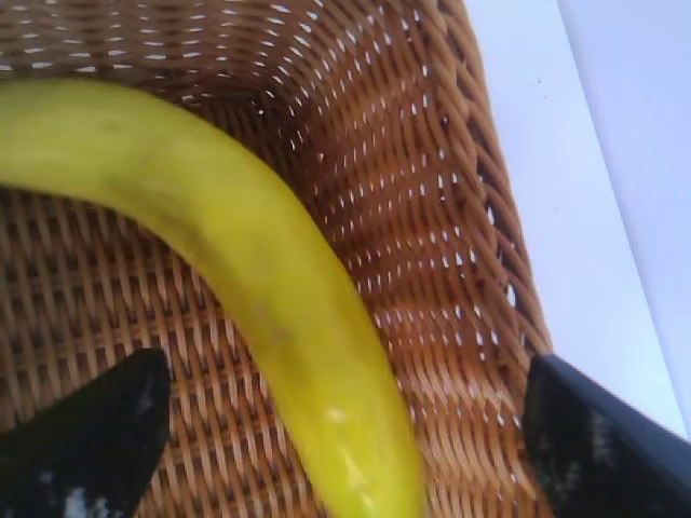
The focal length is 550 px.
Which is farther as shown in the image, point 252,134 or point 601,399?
point 252,134

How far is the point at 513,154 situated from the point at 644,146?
0.246 feet

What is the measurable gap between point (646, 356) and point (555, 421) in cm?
21.3

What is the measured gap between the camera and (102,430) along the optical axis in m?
0.09

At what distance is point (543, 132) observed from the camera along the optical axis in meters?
0.28

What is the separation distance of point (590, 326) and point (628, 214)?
2.70 inches

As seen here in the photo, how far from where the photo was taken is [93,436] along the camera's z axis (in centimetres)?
8.8

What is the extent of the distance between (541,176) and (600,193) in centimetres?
4.2

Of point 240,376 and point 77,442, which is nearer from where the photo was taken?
point 77,442

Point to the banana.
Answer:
(249, 271)

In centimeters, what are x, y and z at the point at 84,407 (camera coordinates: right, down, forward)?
(-4.3, 2.6, 9.1)

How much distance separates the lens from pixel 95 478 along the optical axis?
0.09 m

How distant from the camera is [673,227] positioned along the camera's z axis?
28.8cm

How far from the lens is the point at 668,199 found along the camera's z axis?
287 millimetres

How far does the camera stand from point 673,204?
0.937 ft

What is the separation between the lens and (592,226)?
0.949 ft

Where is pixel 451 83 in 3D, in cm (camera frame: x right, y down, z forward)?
(2.7, -4.3, 14.7)
